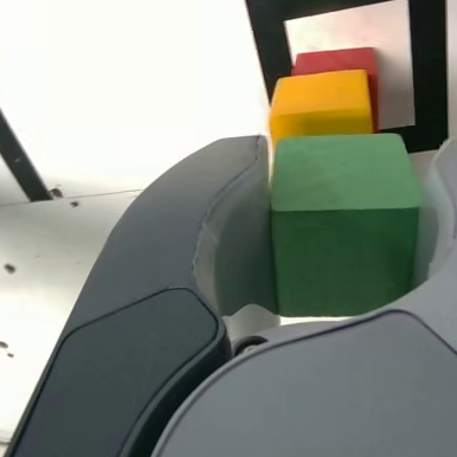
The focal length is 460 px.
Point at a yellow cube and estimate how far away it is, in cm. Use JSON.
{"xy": [315, 104], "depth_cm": 18.2}
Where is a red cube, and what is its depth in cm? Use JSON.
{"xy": [352, 58], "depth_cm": 23.3}
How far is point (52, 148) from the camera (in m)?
0.301
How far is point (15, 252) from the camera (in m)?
0.364
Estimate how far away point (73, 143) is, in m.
0.298
